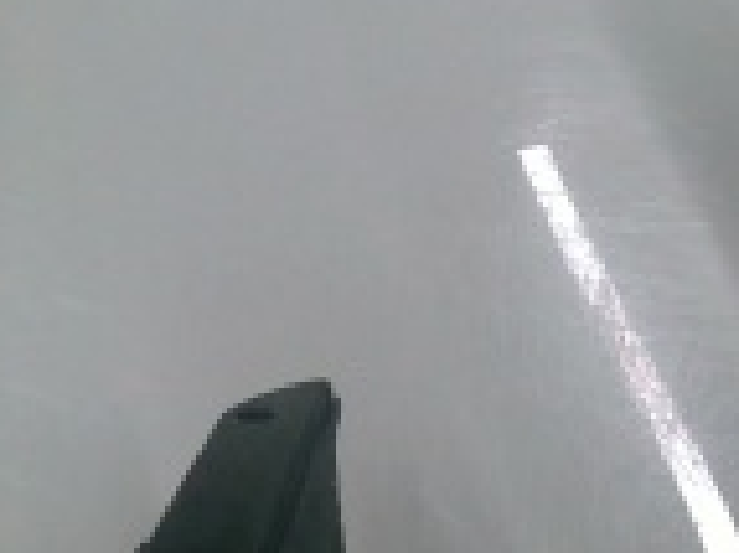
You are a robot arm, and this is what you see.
Next: the plate at 333,219 or the surface at 74,483, which is closer to the camera?
A) the plate at 333,219
B) the surface at 74,483
B
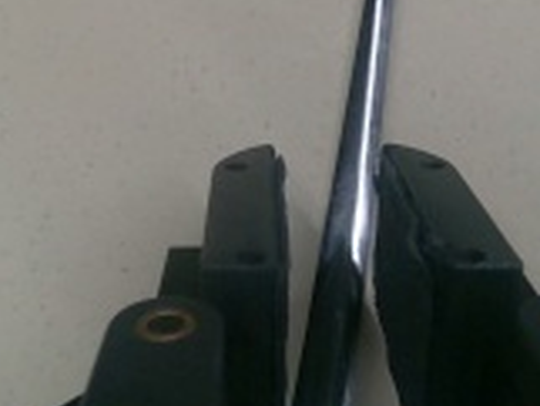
Next: the handle at 360,119 or the surface at 246,276, which is closer to the camera?
A) the surface at 246,276
B) the handle at 360,119
A
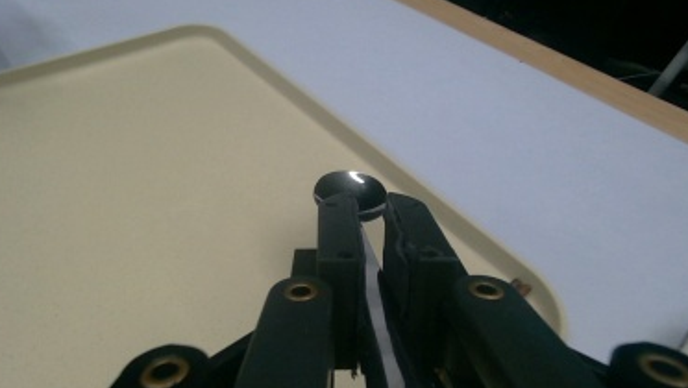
Next: the surface at 577,194 or the surface at 258,303, which is closer to the camera?
A) the surface at 577,194
B) the surface at 258,303
B
